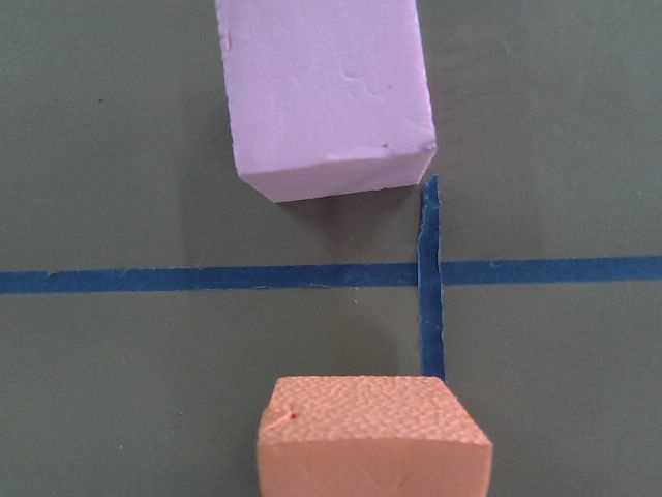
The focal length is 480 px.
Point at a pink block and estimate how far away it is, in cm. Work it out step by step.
Position in the image: (327, 83)
Edges: (228, 103), (425, 79)
Span in pixels = sqrt((425 - 228)^2 + (103 - 79)^2) = 198 px
Real span: about 6.1 cm
Distance from the camera = focal length * real span / span in pixels = 480 * 6.1 / 198 = 14.8 cm
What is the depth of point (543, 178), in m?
0.200
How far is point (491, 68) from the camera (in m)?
0.204
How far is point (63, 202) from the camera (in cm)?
21.4
